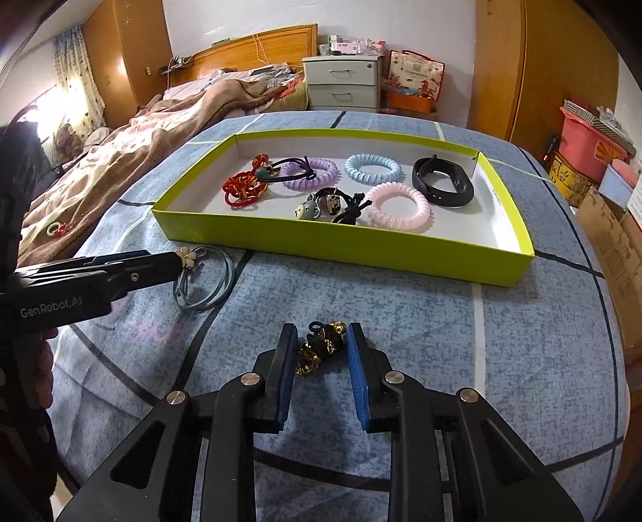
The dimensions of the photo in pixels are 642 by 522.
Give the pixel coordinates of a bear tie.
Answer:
[308, 210]

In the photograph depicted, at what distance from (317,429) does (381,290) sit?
0.276ft

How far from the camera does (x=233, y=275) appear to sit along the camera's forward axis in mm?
155

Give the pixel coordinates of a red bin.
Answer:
[586,141]

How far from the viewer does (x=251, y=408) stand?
66mm

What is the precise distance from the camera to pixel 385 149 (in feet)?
0.73

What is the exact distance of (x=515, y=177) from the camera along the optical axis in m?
0.22

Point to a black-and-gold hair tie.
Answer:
(321, 347)

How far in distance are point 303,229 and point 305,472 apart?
12.5 cm

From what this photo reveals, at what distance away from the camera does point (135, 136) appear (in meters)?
0.83

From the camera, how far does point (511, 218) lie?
0.14m

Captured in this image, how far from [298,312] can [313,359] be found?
0.101ft

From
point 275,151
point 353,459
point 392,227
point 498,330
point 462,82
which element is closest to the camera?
point 353,459

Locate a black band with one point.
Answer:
(443, 182)

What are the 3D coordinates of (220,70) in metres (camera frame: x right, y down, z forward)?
(-0.752, -1.527, 1.311)

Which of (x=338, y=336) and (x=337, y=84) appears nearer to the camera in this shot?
(x=338, y=336)

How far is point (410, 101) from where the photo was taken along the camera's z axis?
3.833 ft

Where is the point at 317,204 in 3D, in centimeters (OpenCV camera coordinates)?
(-0.1, -4.7, 17.5)

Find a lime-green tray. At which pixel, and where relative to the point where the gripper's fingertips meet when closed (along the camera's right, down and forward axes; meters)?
(321,241), offset (0.000, -0.053, 0.012)

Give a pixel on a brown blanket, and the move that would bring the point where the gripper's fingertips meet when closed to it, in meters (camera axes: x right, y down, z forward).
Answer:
(133, 161), offset (-0.551, -0.358, 0.394)

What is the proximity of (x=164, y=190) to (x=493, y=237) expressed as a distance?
34.7cm

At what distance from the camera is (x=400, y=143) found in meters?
0.21

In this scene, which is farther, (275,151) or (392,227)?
(275,151)
